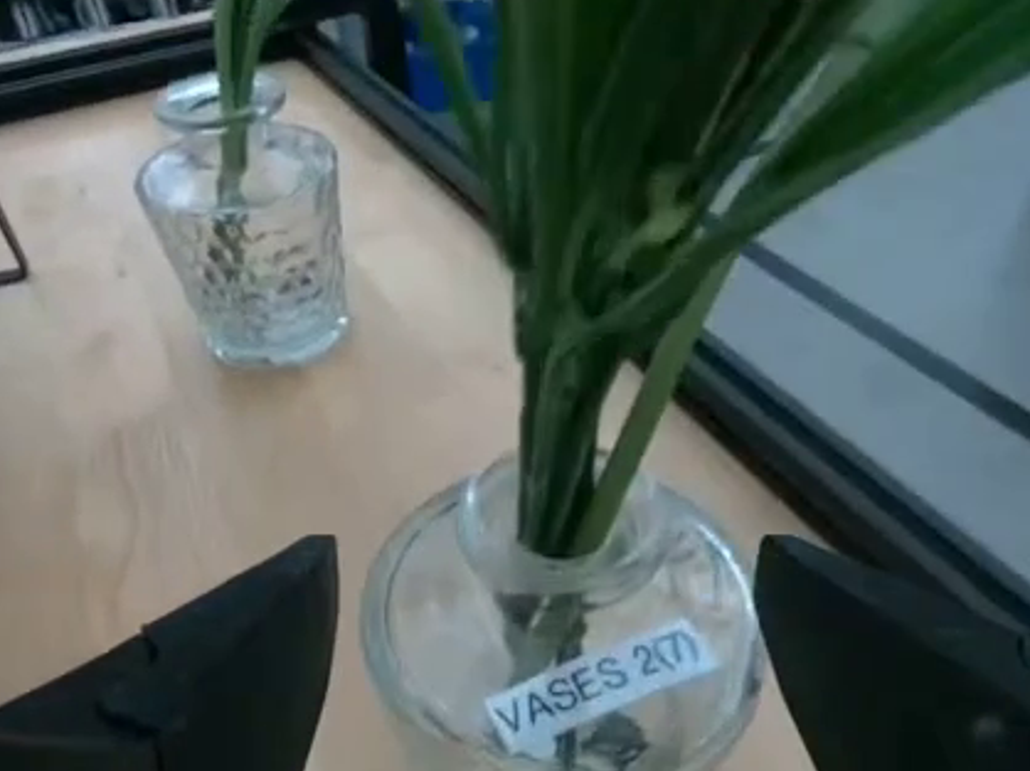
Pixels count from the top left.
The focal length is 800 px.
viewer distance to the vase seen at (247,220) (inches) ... 11.3
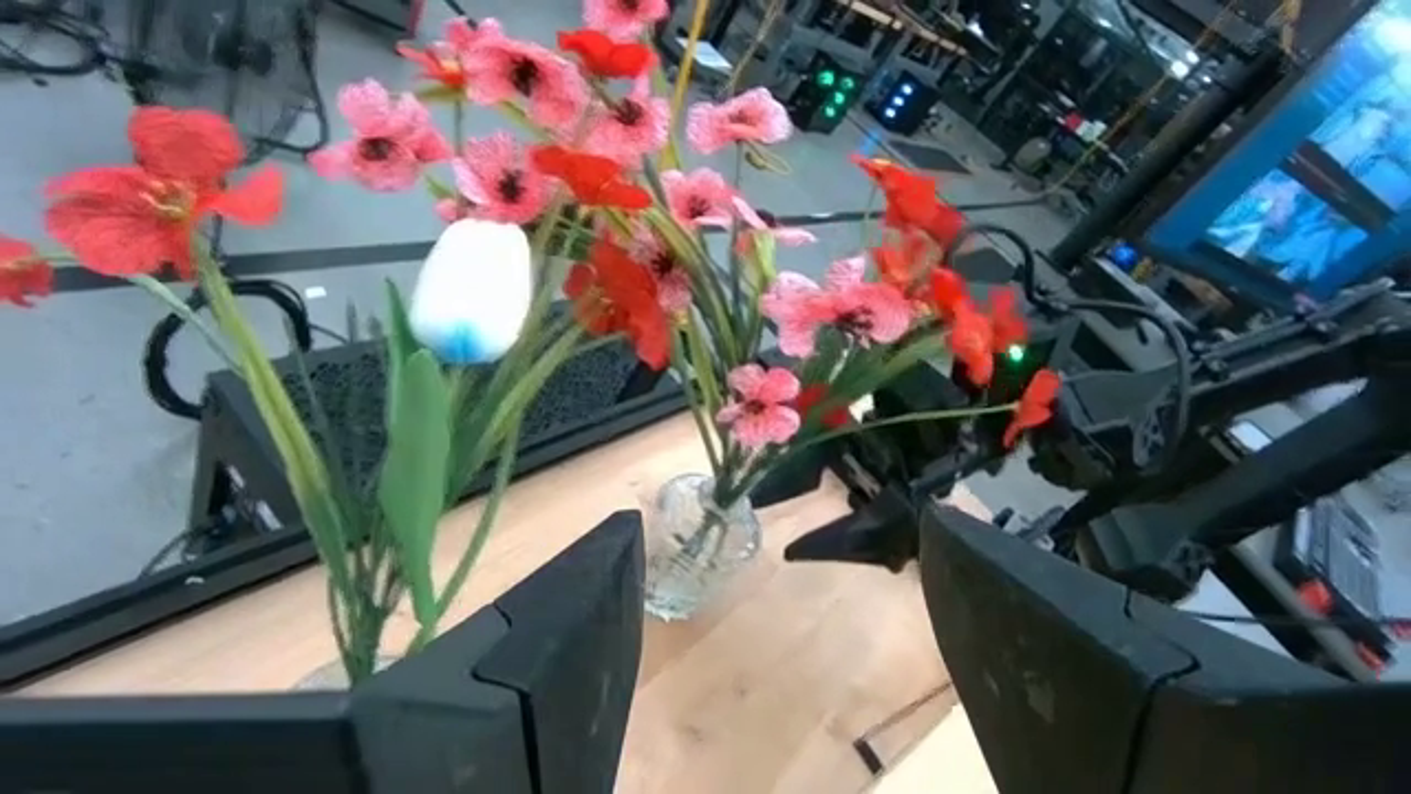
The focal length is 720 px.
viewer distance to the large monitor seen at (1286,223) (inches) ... 41.9
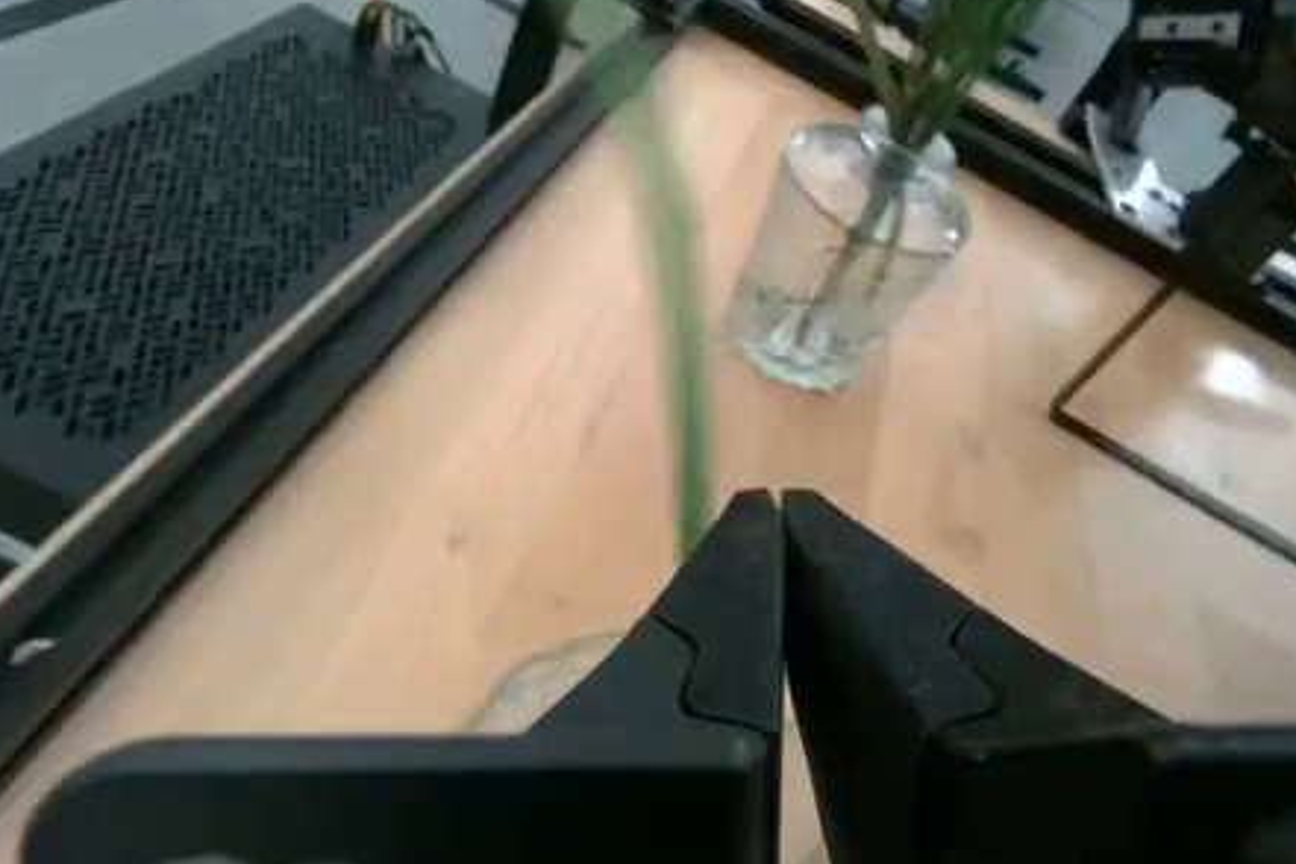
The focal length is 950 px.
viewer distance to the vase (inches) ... 12.4
